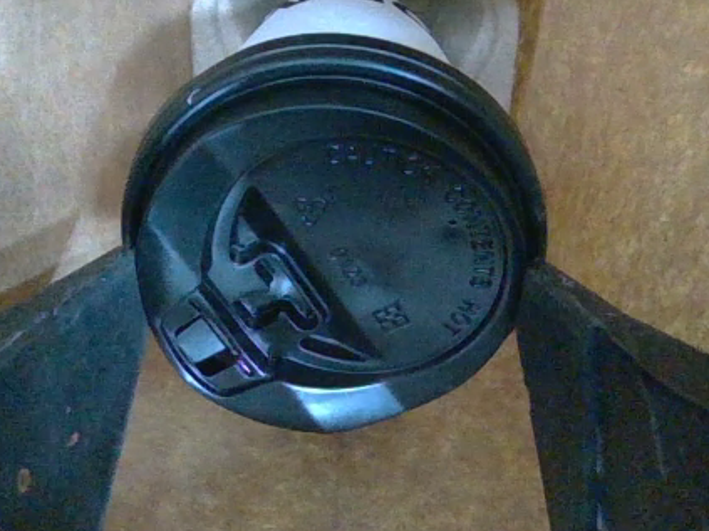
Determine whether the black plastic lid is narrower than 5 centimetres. No
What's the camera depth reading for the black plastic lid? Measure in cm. 13.5 centimetres
